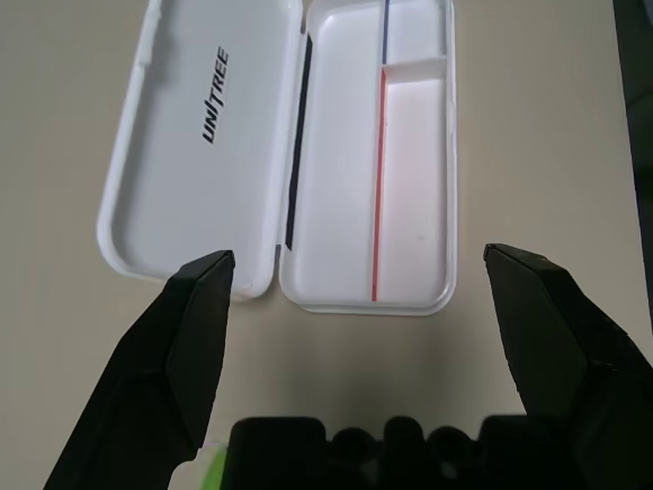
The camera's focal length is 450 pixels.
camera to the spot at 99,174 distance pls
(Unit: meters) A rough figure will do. About 0.30 m.
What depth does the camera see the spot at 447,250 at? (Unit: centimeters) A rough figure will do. I'd say 22 cm.
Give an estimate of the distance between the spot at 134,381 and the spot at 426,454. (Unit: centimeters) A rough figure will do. roughly 5 cm
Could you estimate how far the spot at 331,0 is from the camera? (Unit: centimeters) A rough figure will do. Roughly 29 cm from the viewpoint.
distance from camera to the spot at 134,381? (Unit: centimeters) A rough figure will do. Looks like 7 cm.
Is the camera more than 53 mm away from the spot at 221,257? Yes
